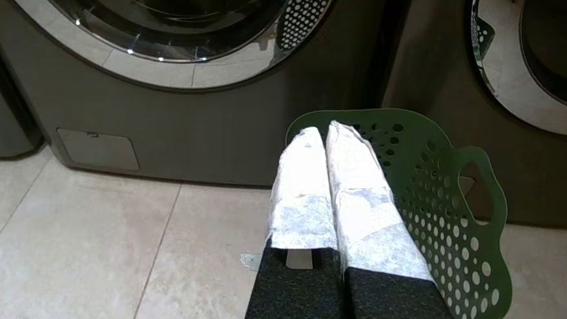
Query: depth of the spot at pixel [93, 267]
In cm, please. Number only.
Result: 83.7
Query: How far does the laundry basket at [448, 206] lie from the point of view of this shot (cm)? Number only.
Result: 67.0
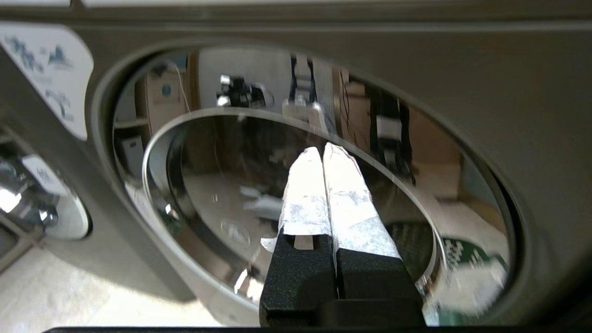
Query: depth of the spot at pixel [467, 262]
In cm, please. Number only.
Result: 31.1
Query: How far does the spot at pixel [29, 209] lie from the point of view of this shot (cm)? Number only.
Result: 79.2
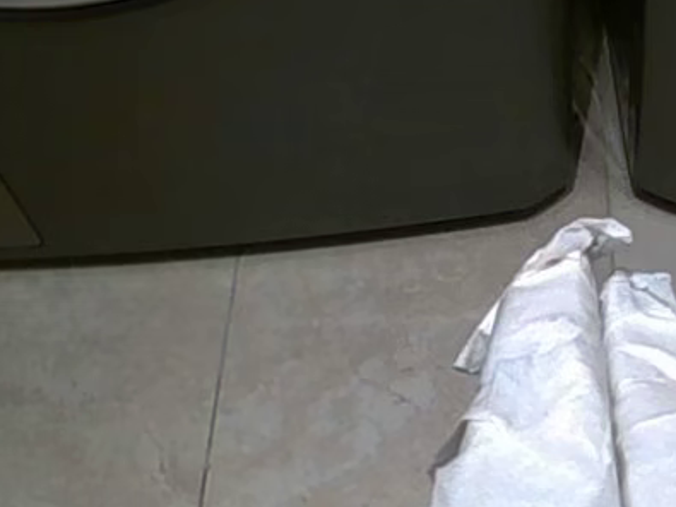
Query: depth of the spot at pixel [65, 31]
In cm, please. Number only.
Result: 83.3
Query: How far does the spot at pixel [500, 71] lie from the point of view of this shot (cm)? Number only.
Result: 86.2
